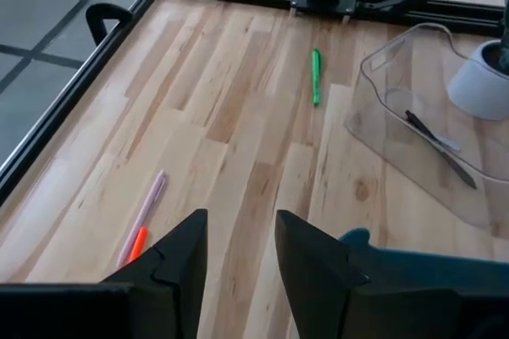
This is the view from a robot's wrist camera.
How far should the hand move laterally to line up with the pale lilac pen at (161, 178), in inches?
3.6in to the left

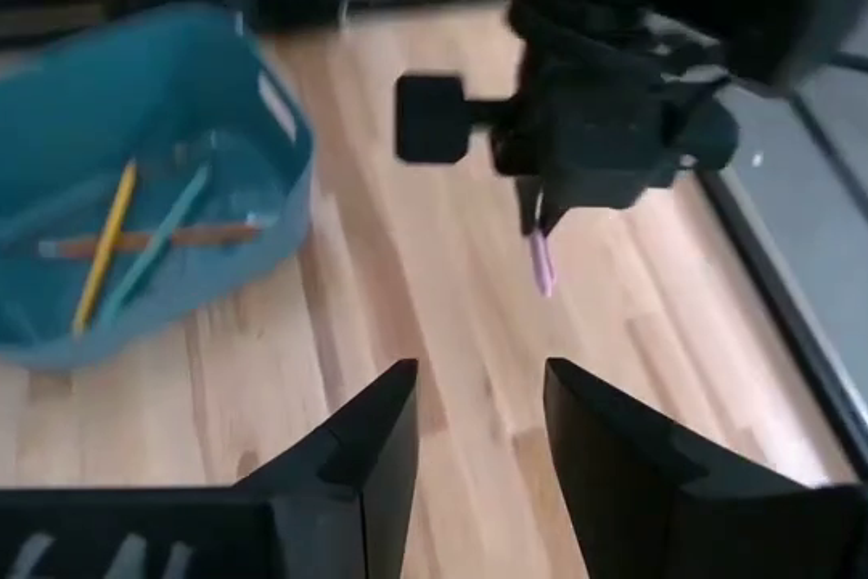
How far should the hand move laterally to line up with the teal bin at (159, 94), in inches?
9.2in to the left

